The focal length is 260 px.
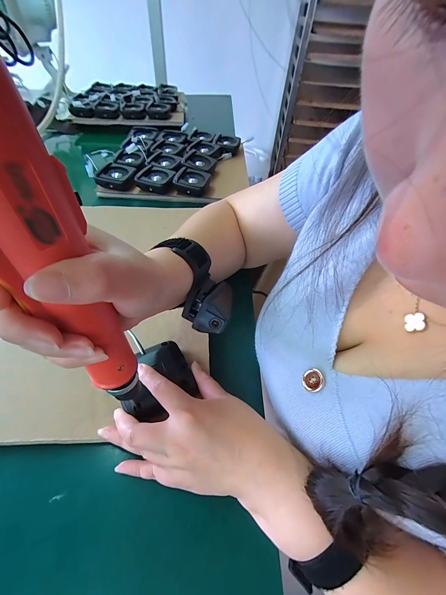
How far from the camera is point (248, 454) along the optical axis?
7.43 inches

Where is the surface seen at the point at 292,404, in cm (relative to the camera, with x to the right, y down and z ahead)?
(5.7, 8.9, 20.6)

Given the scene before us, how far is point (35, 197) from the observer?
0.323 feet

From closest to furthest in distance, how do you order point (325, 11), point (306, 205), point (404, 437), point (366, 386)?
point (404, 437) < point (366, 386) < point (306, 205) < point (325, 11)

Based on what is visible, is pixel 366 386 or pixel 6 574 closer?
pixel 366 386

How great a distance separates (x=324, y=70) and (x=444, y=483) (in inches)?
63.93

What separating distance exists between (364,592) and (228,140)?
0.794 m

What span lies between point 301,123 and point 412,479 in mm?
1563

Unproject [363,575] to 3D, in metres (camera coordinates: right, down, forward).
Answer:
(0.092, 0.183, 0.157)

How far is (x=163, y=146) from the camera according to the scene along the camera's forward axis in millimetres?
633

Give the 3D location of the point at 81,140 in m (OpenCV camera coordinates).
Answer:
(-0.429, -0.471, 0.811)

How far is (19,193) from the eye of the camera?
0.308ft

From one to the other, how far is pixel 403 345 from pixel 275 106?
1.993 m

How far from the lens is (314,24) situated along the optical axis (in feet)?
3.805

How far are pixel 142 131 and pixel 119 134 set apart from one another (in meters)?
0.148

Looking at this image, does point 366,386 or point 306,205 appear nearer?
point 366,386

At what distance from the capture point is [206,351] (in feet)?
0.961

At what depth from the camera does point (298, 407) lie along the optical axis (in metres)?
0.200

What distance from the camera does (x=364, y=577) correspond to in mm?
157

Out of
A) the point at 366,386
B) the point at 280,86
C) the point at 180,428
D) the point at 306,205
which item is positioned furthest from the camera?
the point at 280,86

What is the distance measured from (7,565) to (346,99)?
210.9cm

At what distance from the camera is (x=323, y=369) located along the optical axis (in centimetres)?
19.7

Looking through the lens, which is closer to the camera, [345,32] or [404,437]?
[404,437]
